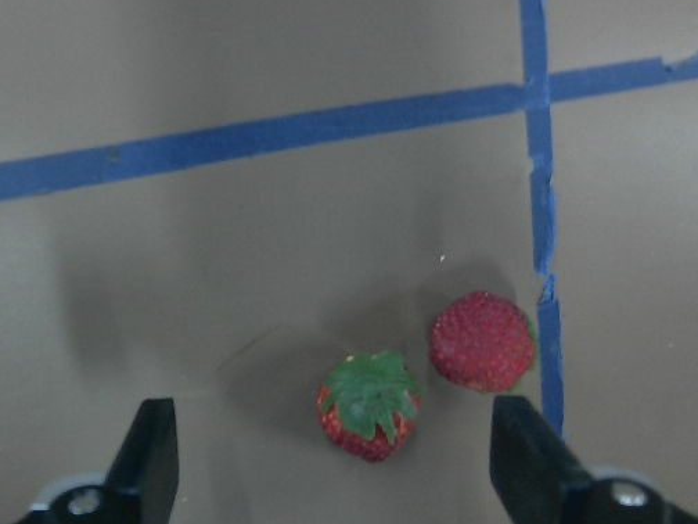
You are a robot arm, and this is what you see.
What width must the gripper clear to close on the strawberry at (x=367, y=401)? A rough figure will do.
Close to 3 centimetres.
